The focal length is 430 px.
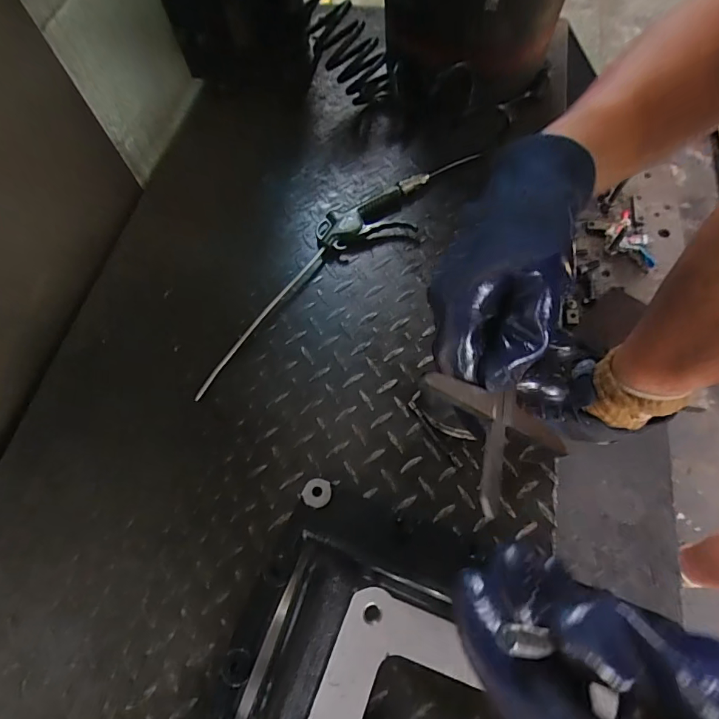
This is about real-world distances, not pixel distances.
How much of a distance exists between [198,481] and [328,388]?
17.9cm

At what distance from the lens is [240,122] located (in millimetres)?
713

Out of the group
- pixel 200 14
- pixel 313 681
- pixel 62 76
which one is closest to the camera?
pixel 313 681

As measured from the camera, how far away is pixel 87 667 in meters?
0.409

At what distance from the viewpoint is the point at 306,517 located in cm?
44.3

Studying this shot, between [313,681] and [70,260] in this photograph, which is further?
[70,260]

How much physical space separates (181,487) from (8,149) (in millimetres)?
443

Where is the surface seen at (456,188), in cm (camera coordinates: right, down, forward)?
(14.1, -24.8, 62.1)

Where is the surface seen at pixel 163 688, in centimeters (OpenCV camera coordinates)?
(-18.3, 30.8, 39.9)

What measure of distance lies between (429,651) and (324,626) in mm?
55

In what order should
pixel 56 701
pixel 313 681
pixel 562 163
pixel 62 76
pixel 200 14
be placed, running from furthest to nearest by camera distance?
pixel 200 14 → pixel 62 76 → pixel 56 701 → pixel 562 163 → pixel 313 681

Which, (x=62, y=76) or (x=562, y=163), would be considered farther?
(x=62, y=76)

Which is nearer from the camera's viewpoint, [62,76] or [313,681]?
[313,681]

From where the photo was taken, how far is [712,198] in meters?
1.242

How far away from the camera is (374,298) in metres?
0.570

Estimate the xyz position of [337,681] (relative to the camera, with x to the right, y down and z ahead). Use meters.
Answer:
(-0.011, 0.158, 0.209)

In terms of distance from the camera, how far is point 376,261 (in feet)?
1.943

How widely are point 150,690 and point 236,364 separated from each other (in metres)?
0.335

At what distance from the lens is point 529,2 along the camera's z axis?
0.577 meters

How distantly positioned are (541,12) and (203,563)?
815mm

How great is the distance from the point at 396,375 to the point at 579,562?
1.507 feet

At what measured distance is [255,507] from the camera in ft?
1.524

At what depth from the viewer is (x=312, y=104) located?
735 millimetres
